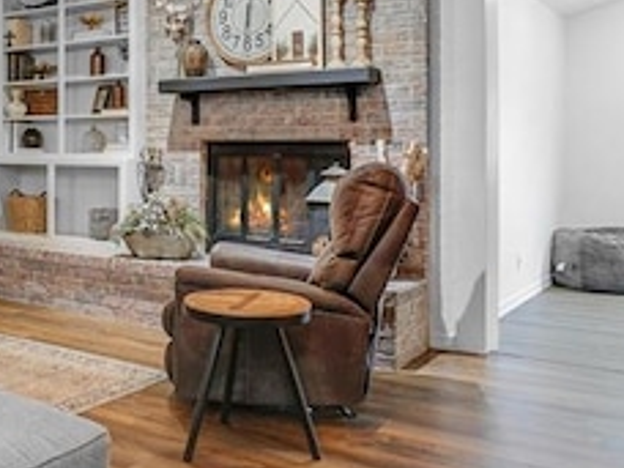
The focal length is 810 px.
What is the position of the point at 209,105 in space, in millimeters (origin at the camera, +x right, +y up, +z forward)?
(-655, 817, 5116)

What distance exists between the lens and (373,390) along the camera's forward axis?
12.8ft

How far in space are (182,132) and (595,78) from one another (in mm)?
3984

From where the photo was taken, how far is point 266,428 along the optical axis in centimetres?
325

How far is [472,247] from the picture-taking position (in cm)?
470

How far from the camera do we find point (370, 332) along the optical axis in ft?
11.0

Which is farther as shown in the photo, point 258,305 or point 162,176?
point 162,176

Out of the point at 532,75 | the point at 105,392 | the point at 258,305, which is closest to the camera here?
the point at 258,305

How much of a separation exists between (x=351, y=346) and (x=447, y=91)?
1835mm

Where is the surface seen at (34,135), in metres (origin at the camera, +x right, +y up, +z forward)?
(-2.09, 0.73, 5.83)

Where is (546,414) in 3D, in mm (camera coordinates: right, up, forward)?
(872, -702, 3716)

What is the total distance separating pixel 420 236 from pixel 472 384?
874mm

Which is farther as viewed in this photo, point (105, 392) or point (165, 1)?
point (165, 1)

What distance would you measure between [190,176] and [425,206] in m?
1.47

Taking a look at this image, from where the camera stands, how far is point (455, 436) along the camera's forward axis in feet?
11.0

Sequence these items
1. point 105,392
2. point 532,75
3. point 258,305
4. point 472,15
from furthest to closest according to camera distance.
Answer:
point 532,75
point 472,15
point 105,392
point 258,305

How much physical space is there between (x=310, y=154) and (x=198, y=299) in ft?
7.49

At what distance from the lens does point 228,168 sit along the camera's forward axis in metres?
5.29

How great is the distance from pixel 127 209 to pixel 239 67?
1.18 metres

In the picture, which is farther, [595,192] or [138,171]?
[595,192]

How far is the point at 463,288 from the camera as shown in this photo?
4711mm

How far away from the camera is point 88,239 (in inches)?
222

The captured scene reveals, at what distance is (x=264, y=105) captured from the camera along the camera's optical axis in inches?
196
